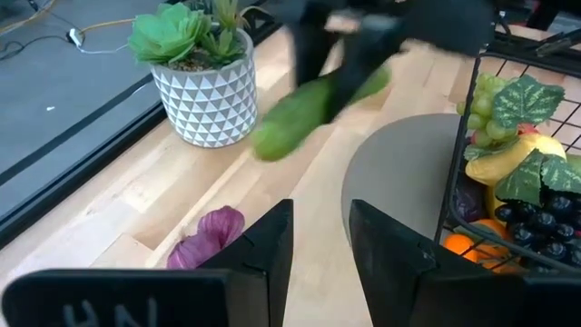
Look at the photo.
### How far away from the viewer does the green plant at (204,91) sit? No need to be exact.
356 millimeters.

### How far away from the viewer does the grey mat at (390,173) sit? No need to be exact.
420 millimeters.

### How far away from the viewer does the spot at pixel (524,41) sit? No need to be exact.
619 millimeters.

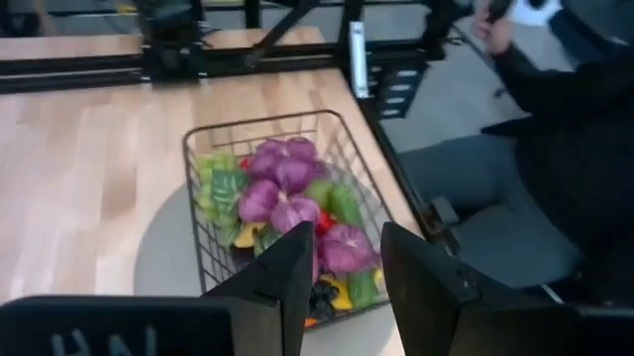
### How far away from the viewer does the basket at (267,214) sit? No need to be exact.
350 millimeters.

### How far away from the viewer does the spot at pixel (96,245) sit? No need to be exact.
453 millimeters.

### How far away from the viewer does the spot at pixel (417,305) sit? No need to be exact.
77 millimeters.

